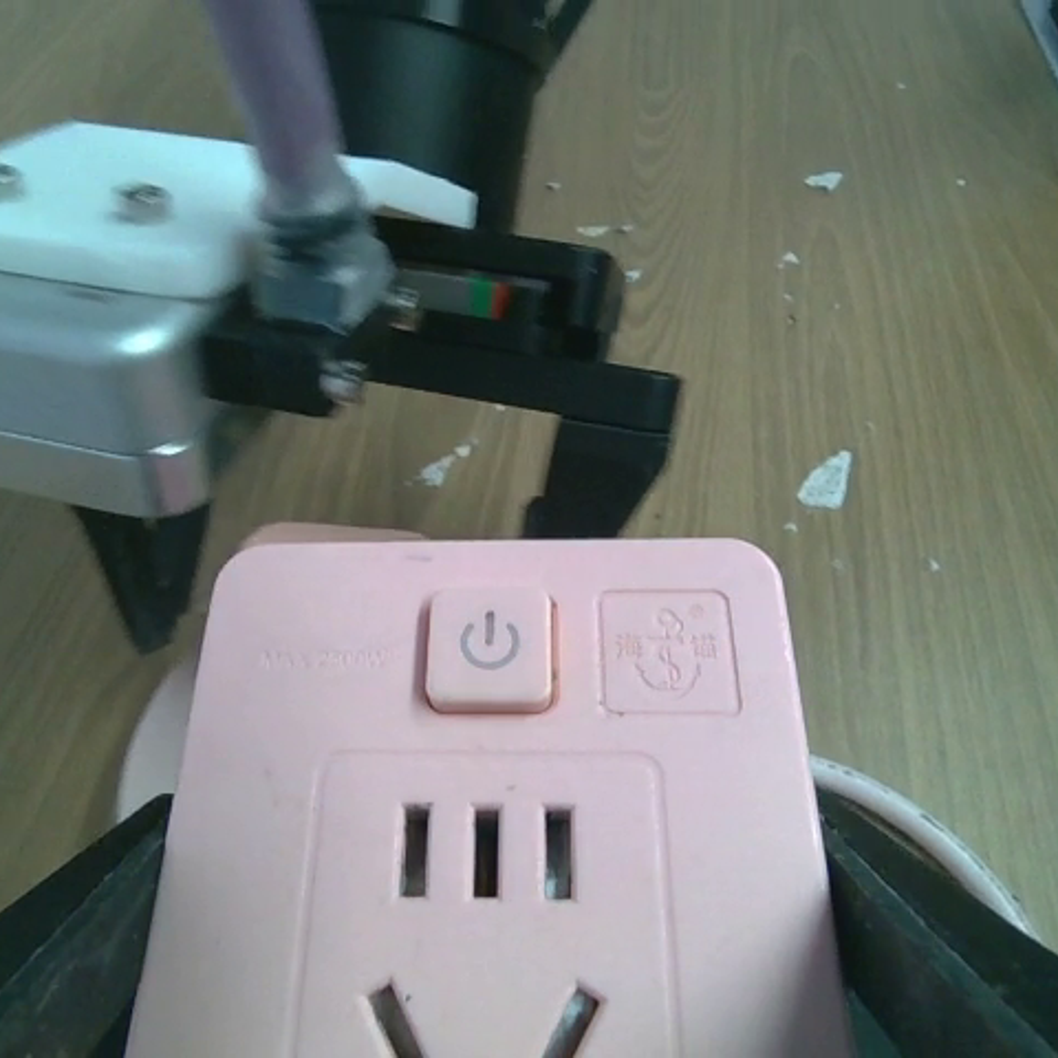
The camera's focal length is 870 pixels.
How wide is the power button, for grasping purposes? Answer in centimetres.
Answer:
About 1.2 cm across.
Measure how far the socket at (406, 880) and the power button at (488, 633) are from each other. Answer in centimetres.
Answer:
2.3 cm or so.
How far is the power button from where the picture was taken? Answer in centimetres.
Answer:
8.3 cm or so.
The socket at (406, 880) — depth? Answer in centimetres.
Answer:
7.6 cm.
